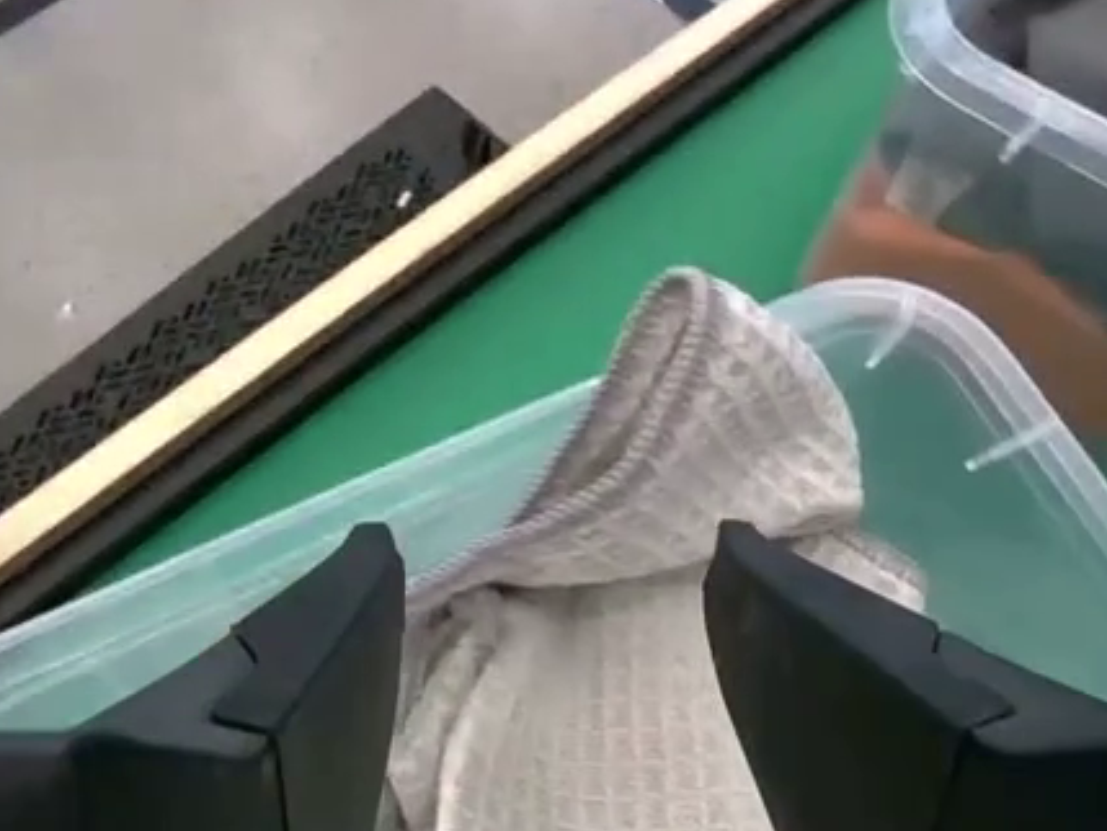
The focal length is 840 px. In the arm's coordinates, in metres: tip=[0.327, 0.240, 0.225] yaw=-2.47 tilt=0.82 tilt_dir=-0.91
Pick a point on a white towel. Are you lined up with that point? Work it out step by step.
White towel: at (545, 643)
Spot straight below the gripper: (518, 691)
Gap right in the picture ≈ 0.007 m
Gap up in the picture ≈ 0.011 m
Picture right, in the arm's axes = (cos(yaw), sin(yaw)) = (cos(-2.47), sin(-2.47)) = (-0.783, -0.622)
Picture up, in the arm's axes = (-sin(yaw), cos(yaw)) = (0.622, -0.783)
Move = gap right × picture right + gap up × picture up = 0.007 × (-0.783, -0.622) + 0.011 × (0.622, -0.783) = (0.001, -0.013) m
Target = tip + move = (0.327, 0.240) + (0.001, -0.013) = (0.328, 0.227) m
Distance to move = √(0.001² + (-0.013)²) = 0.013 m
Lined up (within 0.02 m)? 0.013 < 0.02, so yes
